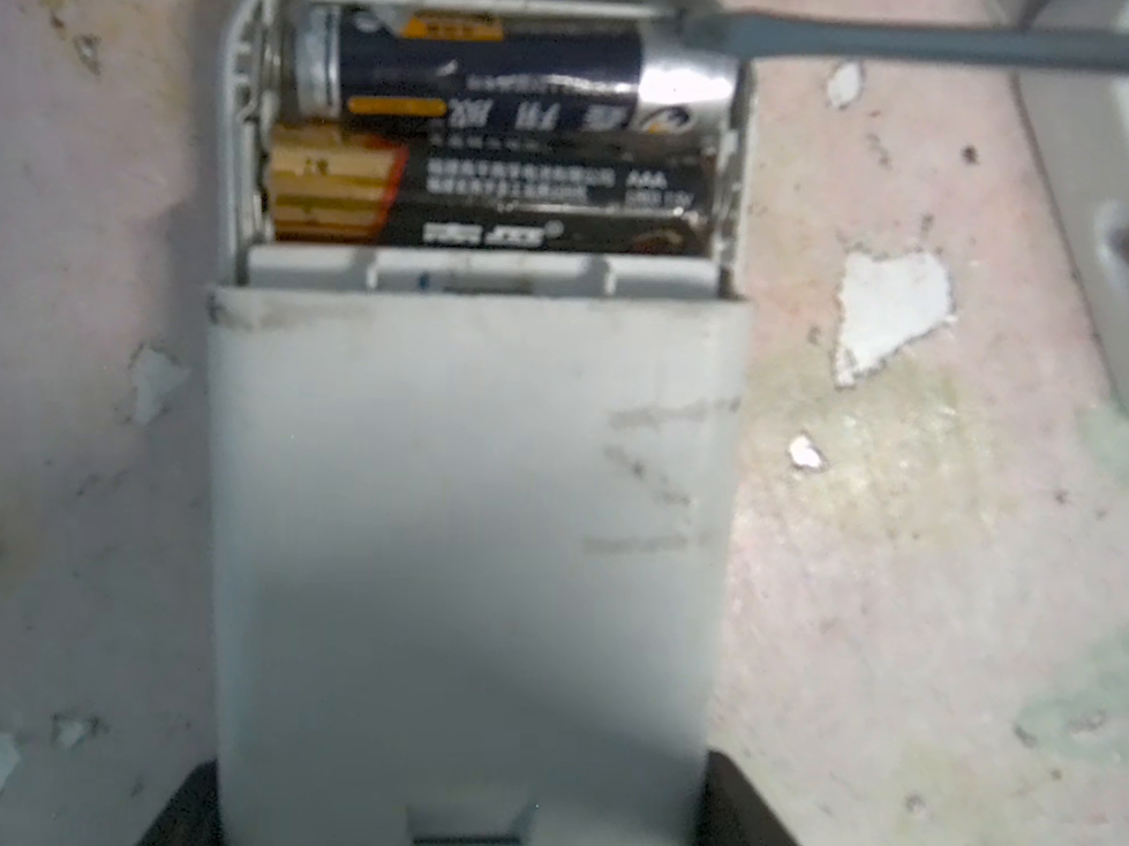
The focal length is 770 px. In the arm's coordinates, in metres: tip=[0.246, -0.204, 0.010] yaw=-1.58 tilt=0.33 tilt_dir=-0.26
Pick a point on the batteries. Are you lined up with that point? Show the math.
Batteries: pixel (502, 187)
Where the gripper would land: (445, 792)
Error right in the picture ≈ 0.004 m
Error up in the picture ≈ 0.066 m
Picture right, in the arm's axes = (cos(yaw), sin(yaw)) = (cos(-1.58), sin(-1.58)) = (-0.009, -1.000)
Picture up, in the arm's axes = (-sin(yaw), cos(yaw)) = (1.000, -0.009)
Move = error right × picture right + error up × picture up = 0.004 × (-0.009, -1.000) + 0.066 × (1.000, -0.009) = (0.066, -0.005) m
Target = tip + move = (0.246, -0.204) + (0.066, -0.005) = (0.312, -0.209) m
Length of the move = √(0.066² + (-0.005)²) = 0.066 m
Lined up (within 0.02 m)? 0.066 ≥ 0.02, so no
